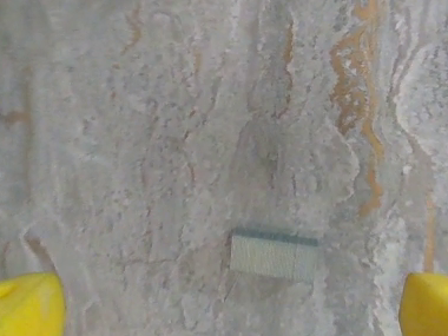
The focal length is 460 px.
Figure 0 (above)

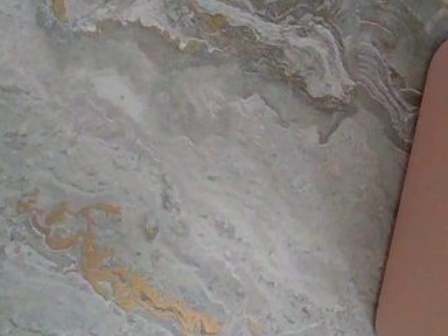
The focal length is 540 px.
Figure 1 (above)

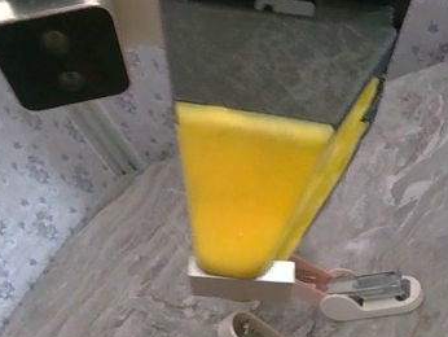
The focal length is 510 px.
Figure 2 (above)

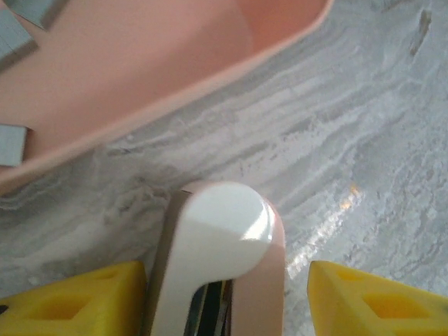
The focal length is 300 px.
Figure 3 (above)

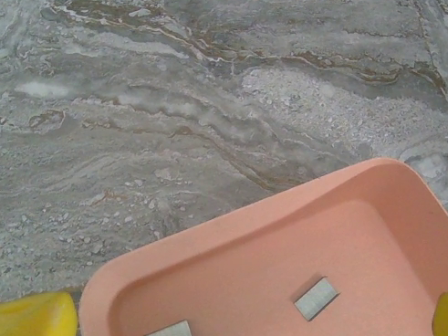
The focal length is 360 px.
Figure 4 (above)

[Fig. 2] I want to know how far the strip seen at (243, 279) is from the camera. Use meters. Around 0.114 metres.
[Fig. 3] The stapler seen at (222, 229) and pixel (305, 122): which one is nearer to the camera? Looks like the stapler seen at (222, 229).
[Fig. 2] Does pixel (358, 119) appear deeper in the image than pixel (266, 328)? no
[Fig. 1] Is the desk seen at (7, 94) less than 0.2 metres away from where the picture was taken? yes
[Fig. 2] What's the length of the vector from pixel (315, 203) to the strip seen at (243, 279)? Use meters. approx 0.030 metres
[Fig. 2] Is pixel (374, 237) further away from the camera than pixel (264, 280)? yes
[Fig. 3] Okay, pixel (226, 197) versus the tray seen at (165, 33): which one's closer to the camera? Pixel (226, 197) is nearer the lens.
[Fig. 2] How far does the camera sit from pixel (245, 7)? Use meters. Close to 0.129 metres.
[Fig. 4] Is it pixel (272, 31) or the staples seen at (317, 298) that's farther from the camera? Pixel (272, 31), it's more distant.
